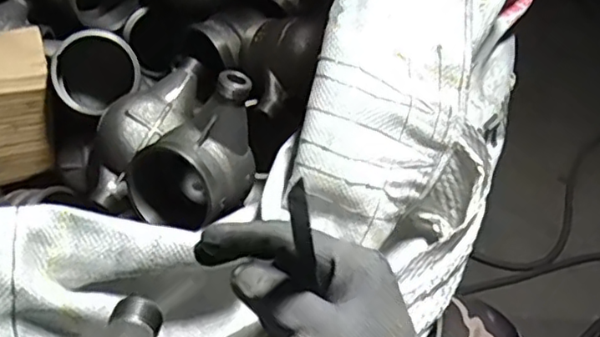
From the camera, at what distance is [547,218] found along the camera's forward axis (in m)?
1.237

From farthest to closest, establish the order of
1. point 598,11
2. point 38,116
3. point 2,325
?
point 598,11 → point 38,116 → point 2,325

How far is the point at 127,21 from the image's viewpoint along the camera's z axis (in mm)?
661

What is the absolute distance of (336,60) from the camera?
0.389 m

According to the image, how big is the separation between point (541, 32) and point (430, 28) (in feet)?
4.225

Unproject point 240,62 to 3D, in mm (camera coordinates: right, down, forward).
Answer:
(-55, -98, 564)

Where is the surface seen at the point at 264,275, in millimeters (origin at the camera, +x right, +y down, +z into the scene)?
(-16, 49, 280)

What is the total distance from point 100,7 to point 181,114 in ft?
0.709

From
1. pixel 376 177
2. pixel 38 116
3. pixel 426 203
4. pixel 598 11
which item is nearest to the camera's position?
pixel 376 177

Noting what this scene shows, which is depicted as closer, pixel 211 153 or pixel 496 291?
pixel 211 153

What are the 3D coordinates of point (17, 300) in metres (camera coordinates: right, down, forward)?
(-0.153, 0.072, 0.332)

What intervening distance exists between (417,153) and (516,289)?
0.903 metres

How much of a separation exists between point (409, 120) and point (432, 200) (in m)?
0.071

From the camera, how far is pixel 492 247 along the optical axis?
1225 mm

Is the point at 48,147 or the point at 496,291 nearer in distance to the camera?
the point at 48,147

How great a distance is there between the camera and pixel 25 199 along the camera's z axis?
0.561 m

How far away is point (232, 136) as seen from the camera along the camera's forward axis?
464 mm

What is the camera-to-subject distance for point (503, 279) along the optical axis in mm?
1216

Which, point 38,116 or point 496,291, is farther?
point 496,291

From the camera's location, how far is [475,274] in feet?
4.012

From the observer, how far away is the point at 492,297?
3.962 ft

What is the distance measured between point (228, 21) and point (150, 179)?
18.8 centimetres

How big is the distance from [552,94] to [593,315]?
0.634 metres
